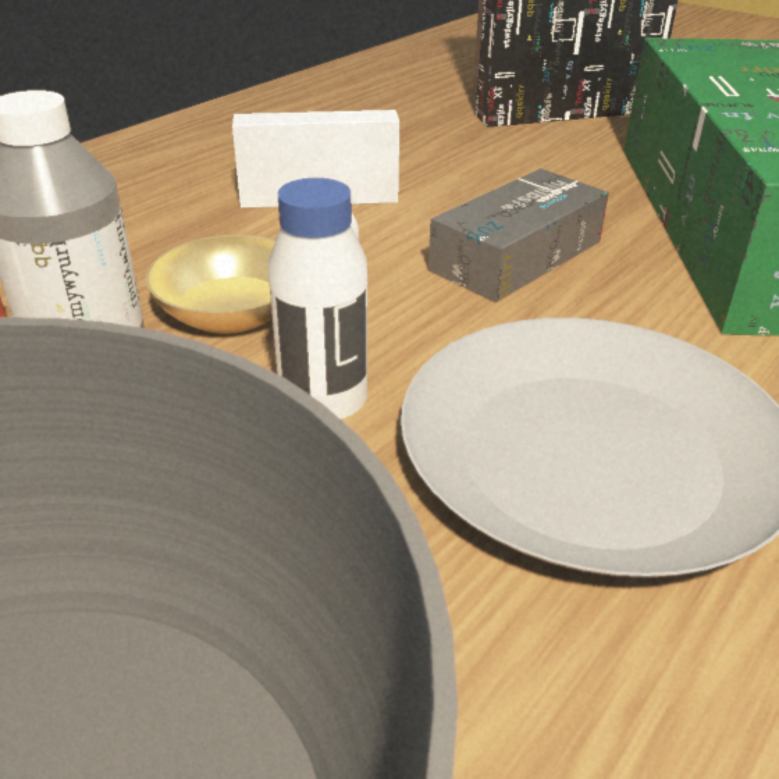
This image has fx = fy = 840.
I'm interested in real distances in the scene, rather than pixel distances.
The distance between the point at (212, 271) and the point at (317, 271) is 15.7 centimeters.
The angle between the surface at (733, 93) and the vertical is 90 degrees.
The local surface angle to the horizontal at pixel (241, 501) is 80 degrees.
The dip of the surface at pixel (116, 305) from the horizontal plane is 90 degrees.
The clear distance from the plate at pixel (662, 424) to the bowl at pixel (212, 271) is 8.7 centimeters.
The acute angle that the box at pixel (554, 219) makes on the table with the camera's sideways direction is 46 degrees.
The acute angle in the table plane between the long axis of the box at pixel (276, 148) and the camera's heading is 83 degrees.
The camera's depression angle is 37 degrees.
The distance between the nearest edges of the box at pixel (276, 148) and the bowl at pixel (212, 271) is 8.7 centimeters.
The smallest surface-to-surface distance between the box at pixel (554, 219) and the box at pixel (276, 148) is 7.9 centimeters.
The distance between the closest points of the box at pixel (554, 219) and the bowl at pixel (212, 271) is 7.7 centimeters.
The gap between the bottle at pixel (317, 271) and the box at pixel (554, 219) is 10.3 centimeters.
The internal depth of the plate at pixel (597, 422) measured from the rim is 1.7 centimeters.
